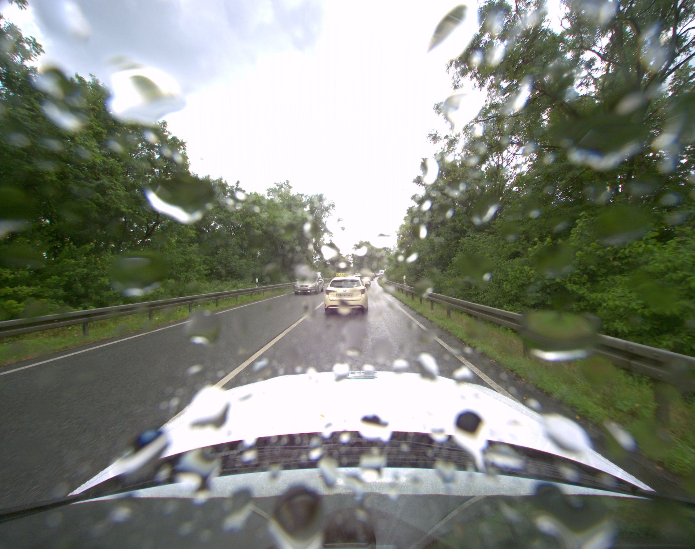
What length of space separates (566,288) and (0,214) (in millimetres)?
15693

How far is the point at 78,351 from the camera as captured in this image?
549 centimetres

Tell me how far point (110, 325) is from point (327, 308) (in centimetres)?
676

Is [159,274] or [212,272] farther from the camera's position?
[212,272]

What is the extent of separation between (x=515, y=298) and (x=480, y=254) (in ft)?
8.78

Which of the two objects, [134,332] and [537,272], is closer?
[537,272]

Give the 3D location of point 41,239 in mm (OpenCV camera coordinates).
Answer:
(-9961, -1061, 8334)

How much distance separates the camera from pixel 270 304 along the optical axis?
534 inches

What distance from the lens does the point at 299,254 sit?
35.4 meters

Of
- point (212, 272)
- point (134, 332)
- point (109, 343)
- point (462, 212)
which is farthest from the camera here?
point (212, 272)

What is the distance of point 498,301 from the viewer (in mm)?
8435

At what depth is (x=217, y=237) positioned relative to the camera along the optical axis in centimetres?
2068

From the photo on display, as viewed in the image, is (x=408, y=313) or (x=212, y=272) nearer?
(x=408, y=313)

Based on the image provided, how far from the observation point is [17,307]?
7209 mm

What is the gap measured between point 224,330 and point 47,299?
5.61 metres

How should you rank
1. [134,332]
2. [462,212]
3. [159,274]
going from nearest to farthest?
[134,332]
[159,274]
[462,212]

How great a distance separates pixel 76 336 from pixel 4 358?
196 centimetres

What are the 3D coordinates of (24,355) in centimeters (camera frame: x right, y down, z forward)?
(-649, 160, 515)

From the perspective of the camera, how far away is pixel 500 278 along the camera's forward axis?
888cm

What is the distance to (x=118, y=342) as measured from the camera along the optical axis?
20.2 feet

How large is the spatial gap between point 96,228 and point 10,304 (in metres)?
4.71

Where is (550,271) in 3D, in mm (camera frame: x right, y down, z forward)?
(4662, -34, 6110)

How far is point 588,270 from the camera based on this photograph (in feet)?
18.1
